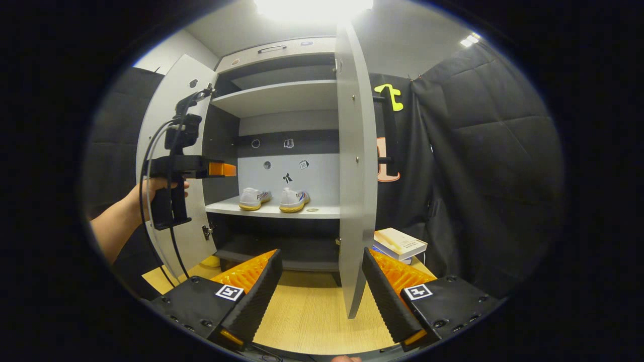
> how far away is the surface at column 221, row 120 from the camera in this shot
The camera is 515 mm from the surface at column 221, row 120.
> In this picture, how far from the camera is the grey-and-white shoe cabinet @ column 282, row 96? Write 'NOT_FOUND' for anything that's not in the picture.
It's about 485 mm away.
